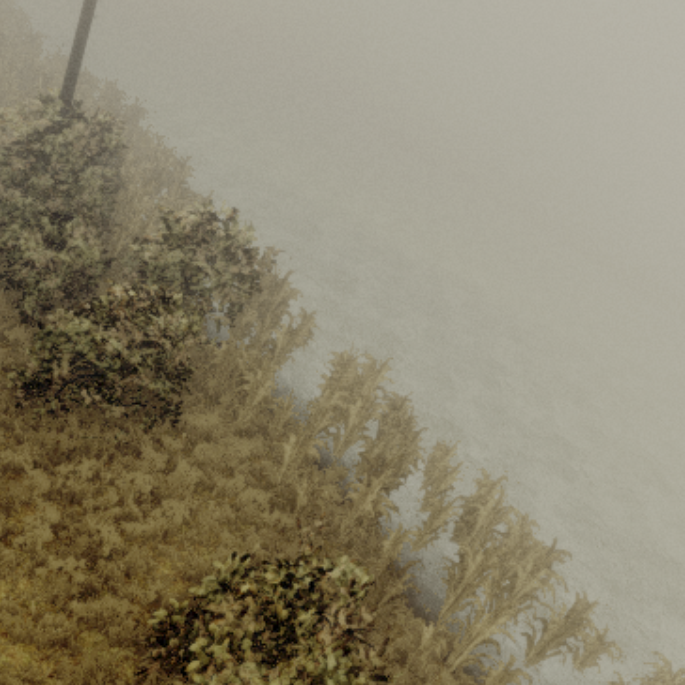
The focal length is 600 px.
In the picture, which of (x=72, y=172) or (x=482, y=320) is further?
(x=482, y=320)

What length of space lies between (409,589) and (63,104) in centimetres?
1344

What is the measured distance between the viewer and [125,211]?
18.5m

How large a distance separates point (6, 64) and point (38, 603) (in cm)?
2377

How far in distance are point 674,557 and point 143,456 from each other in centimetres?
1520

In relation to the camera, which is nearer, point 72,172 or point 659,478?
point 72,172

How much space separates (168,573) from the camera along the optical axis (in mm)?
9196

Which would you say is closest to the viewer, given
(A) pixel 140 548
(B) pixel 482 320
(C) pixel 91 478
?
(A) pixel 140 548

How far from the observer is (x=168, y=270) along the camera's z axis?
1347 centimetres

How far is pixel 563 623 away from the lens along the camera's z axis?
388 inches

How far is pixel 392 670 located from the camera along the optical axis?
854 centimetres

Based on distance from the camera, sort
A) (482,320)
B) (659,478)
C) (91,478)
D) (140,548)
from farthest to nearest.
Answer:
(482,320) > (659,478) > (91,478) > (140,548)

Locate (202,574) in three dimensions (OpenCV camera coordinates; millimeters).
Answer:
(-2134, 3609, 9178)

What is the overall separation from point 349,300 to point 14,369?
14.2 meters

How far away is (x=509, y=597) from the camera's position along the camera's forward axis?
1093cm

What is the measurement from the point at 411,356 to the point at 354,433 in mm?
8184

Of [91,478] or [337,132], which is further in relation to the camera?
[337,132]

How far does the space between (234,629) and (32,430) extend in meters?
6.43

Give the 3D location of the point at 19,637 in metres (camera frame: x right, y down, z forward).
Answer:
(-3.94, 3.65, 7.42)

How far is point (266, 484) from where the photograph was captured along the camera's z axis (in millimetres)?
11569

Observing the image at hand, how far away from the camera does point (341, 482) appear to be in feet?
42.7
